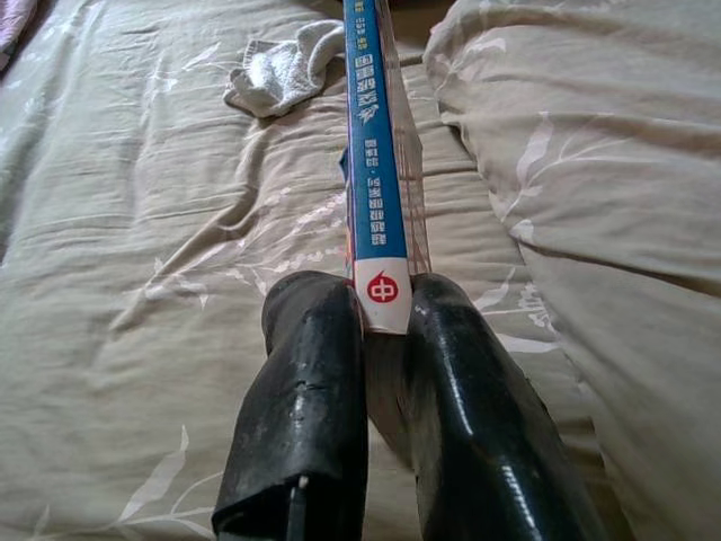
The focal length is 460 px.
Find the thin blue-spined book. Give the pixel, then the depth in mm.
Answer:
[376, 169], 110 mm

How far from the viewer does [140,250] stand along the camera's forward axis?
48.1cm

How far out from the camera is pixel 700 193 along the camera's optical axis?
29.0 centimetres

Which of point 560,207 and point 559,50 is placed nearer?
point 560,207

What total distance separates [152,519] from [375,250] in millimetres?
328

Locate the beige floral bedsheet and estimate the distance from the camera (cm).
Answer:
[169,283], 44.8 cm

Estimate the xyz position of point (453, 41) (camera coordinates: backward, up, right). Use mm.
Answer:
(-494, 248, 107)

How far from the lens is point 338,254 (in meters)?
0.443

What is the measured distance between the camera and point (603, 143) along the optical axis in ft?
1.092

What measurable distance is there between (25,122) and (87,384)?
46.4cm

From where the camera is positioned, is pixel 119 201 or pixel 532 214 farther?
pixel 119 201

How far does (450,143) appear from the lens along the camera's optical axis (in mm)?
506

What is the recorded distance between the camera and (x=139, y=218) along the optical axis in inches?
20.13

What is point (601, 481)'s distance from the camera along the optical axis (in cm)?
29.1

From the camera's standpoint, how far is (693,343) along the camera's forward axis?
0.814ft

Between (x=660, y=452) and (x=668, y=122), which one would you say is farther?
(x=668, y=122)

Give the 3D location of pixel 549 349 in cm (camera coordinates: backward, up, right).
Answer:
(-34.3, -6.4, 14.8)

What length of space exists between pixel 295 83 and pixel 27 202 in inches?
14.29

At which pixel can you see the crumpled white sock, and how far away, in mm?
(281, 71), 604 mm

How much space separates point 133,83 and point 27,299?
14.67 inches
